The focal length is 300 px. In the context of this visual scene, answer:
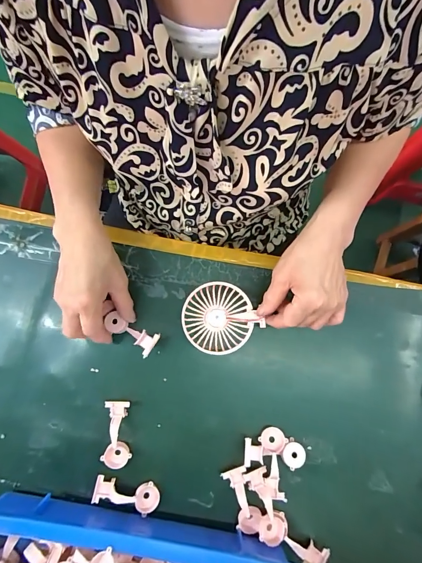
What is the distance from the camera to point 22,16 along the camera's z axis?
0.227 meters

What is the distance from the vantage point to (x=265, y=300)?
376mm

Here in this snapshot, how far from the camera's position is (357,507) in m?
0.370

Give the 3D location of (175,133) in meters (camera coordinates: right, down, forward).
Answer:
(-0.030, -0.126, 0.258)

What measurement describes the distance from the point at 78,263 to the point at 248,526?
0.366 metres

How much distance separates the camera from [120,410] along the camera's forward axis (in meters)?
0.373

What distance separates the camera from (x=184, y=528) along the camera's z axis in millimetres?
354

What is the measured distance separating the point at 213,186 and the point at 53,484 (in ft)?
1.290

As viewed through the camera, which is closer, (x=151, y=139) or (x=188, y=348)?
(x=151, y=139)

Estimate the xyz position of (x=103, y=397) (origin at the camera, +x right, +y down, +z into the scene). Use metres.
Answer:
(-0.135, 0.146, 0.383)

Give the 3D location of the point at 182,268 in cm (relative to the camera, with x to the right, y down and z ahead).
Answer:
(-4.0, -1.9, 42.0)

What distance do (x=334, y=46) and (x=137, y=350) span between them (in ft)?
1.195

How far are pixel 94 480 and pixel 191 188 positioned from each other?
1.166 feet

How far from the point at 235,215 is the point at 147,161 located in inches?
4.58

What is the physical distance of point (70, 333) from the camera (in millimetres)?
358

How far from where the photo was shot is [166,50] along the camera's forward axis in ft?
0.659

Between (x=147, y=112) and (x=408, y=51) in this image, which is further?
(x=147, y=112)

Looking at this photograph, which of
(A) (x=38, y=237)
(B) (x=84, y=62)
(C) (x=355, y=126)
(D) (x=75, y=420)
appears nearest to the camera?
(B) (x=84, y=62)

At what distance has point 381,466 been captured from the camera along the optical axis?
0.383 metres

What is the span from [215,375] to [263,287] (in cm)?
13.4

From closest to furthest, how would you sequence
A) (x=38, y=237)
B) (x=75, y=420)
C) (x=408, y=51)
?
(x=408, y=51)
(x=75, y=420)
(x=38, y=237)

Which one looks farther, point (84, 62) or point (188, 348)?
point (188, 348)

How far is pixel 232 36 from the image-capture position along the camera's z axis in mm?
194
